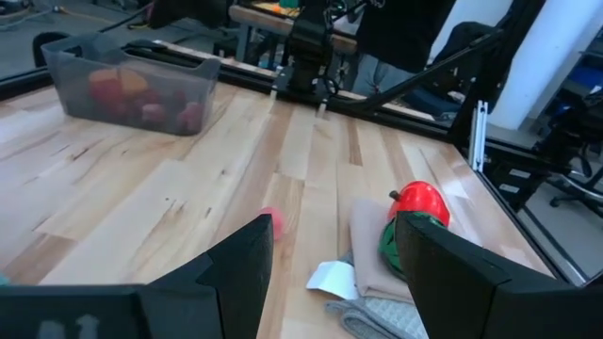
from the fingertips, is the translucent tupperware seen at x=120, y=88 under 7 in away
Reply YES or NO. NO
